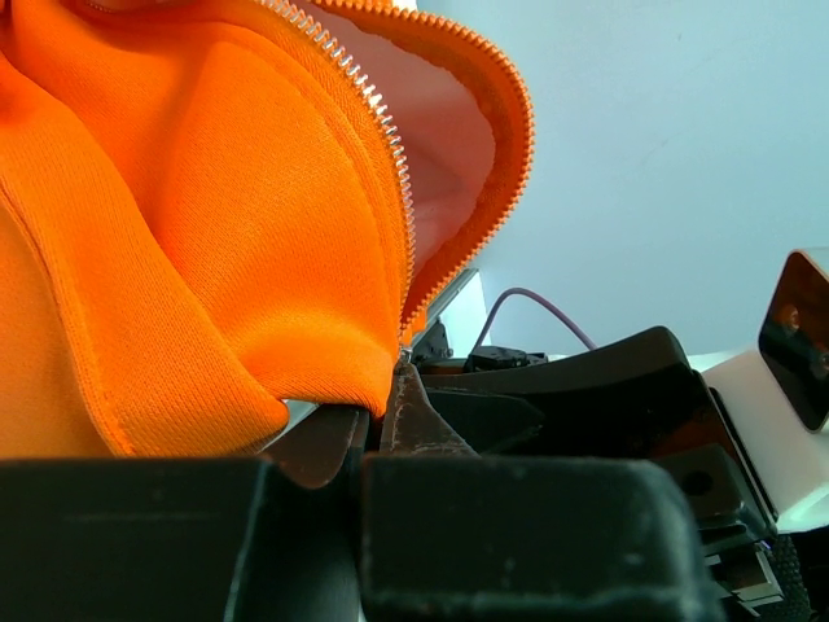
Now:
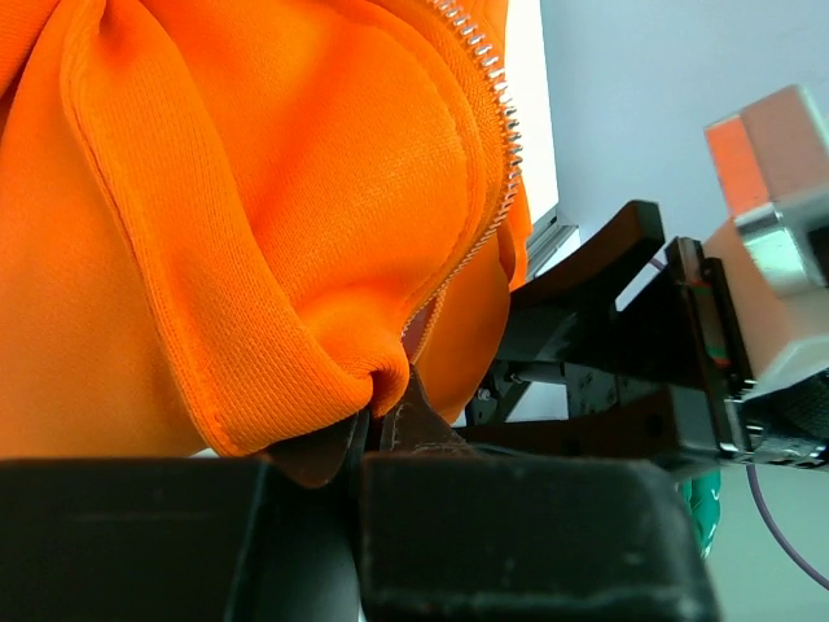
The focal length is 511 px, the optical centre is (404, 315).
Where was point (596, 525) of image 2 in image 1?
on the gripper
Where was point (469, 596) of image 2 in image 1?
on the gripper
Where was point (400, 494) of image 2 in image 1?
on the gripper
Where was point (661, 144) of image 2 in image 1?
[544, 195]
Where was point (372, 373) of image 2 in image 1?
moved
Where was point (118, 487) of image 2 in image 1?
on the gripper
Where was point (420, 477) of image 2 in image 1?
on the gripper
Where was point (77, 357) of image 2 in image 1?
out of view
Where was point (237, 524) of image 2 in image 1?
on the gripper
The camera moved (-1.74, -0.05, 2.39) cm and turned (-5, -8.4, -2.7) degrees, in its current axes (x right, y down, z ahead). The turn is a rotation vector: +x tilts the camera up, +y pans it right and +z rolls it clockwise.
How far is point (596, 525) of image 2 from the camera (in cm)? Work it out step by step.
In image 1: it moves with the camera, so can't triangulate
Depth by eye ≈ 3.2 cm
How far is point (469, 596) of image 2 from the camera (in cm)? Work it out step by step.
In image 1: it moves with the camera, so can't triangulate
Depth by eye ≈ 2.9 cm
